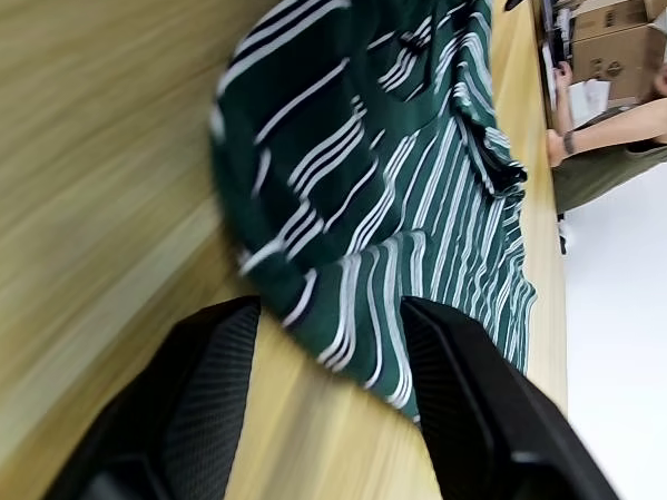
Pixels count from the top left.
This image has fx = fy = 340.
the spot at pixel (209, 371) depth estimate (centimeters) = 6.6
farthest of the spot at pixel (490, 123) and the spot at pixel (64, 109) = spot at pixel (490, 123)
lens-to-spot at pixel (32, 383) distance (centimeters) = 6.7
